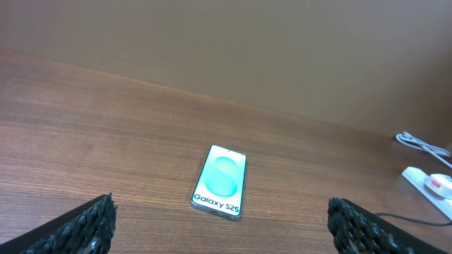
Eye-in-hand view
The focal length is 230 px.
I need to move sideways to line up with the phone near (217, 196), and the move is 1.3 centimetres to the left.
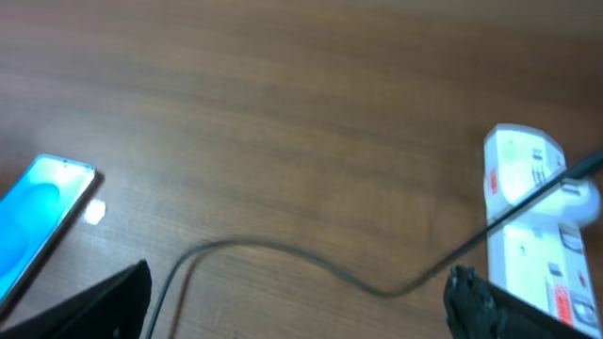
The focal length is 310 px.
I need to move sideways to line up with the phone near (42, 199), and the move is 23.5 centimetres to the left.
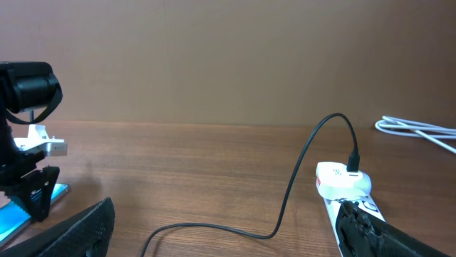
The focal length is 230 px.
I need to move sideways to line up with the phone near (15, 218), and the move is 30.7 centimetres to the left.
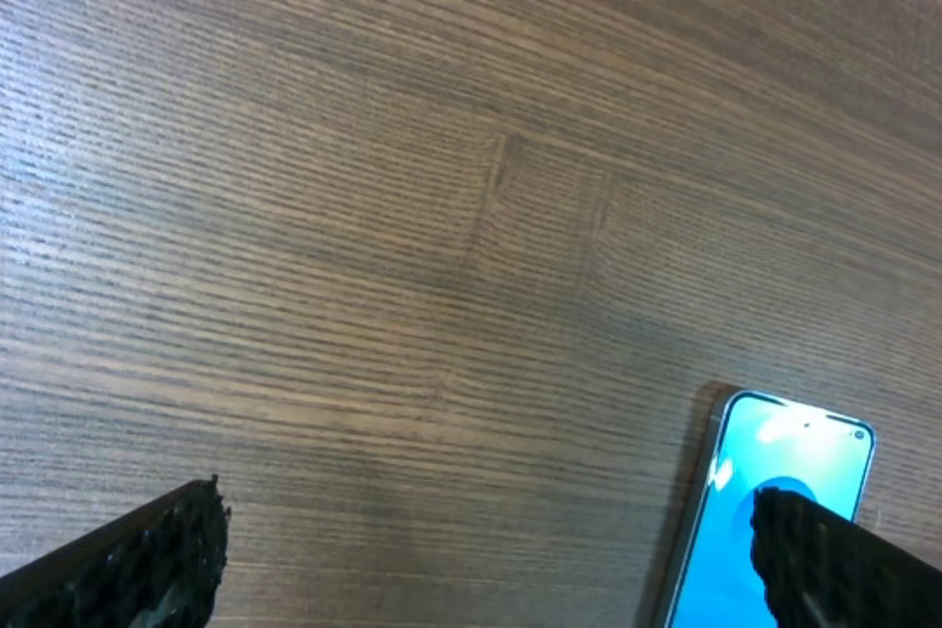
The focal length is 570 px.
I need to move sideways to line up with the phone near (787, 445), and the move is 10.3 centimetres to the right.
